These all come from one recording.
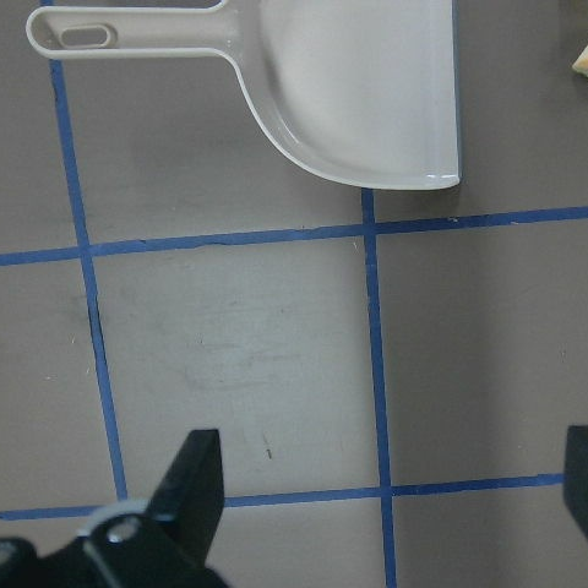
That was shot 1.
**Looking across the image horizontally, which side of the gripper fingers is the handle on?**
left

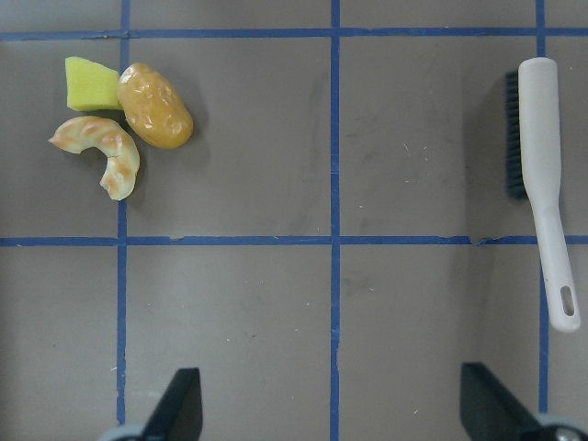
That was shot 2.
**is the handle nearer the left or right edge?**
right

